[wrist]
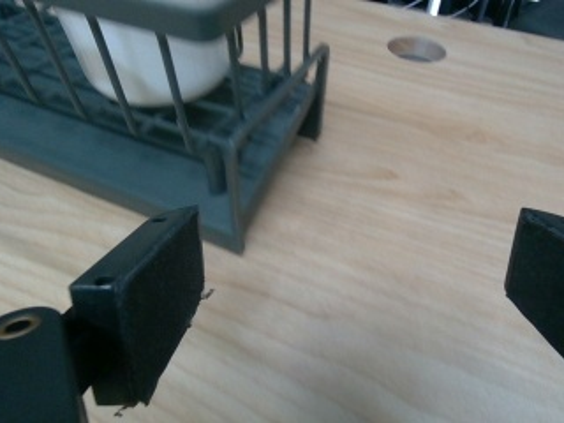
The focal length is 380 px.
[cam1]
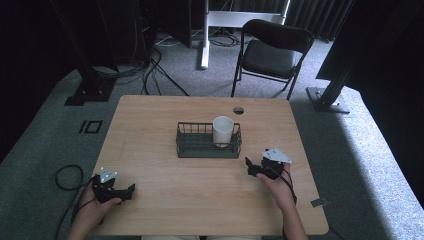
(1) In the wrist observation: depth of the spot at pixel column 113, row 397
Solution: 6.8 centimetres.
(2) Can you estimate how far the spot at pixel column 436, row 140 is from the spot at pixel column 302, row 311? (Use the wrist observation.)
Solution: 14.3 centimetres.
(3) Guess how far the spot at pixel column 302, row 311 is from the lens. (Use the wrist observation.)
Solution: 15.7 centimetres.
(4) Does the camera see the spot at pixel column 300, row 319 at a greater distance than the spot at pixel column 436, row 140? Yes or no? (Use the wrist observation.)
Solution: No.
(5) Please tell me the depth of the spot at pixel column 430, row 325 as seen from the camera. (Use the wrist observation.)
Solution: 15.1 centimetres.
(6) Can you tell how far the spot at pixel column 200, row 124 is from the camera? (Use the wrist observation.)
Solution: 18.6 centimetres.
